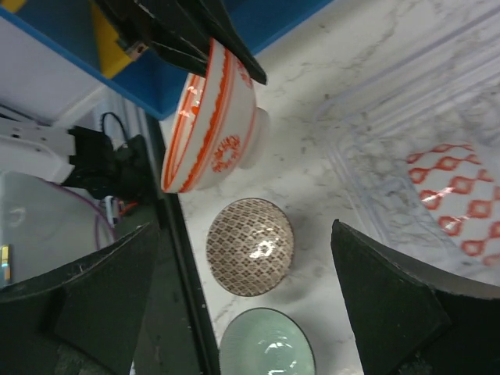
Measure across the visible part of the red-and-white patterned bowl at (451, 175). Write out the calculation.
Real size ≈ 10.0 cm
Edge pixels: (443, 144), (486, 264)
Size in pixels = √((486 − 443)² + (264 − 144)²) = 127 px
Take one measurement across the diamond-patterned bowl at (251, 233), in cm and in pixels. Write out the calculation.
Real size ≈ 11.5 cm
Edge pixels: (250, 198), (250, 296)
Size in pixels = 296 − 198 = 98 px
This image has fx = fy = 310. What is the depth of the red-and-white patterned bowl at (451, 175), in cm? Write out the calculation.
Depth = focal length × real size / size in pixels = 310 × 10.0 / 127 = 24.4 cm
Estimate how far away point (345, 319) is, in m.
0.351
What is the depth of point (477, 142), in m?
0.339
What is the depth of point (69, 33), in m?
0.434
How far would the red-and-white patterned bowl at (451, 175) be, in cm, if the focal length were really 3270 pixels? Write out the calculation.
Depth = focal length × real size / size in pixels = 3270 × 10.0 / 127 = 257.5 cm
